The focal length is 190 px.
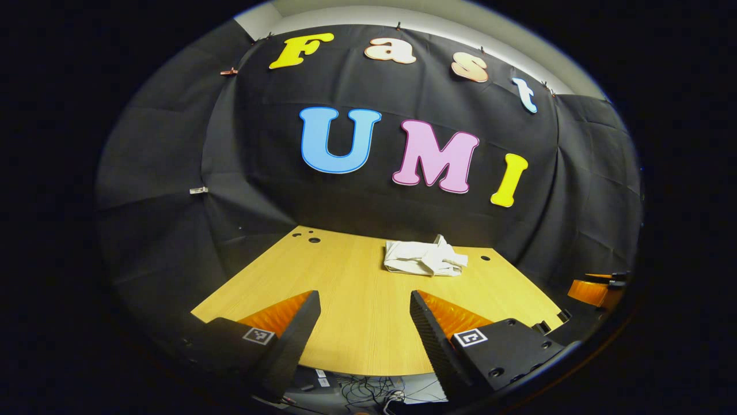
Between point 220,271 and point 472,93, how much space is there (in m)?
1.50

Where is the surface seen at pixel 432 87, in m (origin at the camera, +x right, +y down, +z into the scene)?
(0.278, -0.605, 0.591)

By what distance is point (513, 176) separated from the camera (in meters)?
0.72

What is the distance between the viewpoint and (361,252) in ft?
2.46

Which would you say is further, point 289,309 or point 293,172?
point 293,172

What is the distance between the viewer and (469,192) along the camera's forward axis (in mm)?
770

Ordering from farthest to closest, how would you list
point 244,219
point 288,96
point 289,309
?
point 244,219, point 288,96, point 289,309

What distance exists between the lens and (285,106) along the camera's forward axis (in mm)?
597

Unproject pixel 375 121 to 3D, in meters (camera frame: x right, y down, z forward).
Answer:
(0.027, -0.399, 0.649)

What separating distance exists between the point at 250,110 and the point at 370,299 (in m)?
0.97

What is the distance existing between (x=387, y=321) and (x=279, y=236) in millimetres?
709

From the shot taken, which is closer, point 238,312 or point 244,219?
point 238,312

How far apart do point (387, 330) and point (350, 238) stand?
54.0cm

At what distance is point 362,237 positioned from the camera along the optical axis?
0.89 m

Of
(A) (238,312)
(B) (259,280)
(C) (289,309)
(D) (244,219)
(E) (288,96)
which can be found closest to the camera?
(C) (289,309)

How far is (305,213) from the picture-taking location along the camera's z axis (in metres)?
0.84

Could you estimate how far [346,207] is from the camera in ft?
2.65

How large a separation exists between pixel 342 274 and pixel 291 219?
0.45 meters

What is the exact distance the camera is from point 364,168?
2.379 ft

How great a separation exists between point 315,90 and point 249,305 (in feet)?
2.87

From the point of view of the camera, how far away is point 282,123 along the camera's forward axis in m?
0.63

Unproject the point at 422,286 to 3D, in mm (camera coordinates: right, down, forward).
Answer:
(189, 297, 569)

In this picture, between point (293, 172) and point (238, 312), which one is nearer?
point (238, 312)
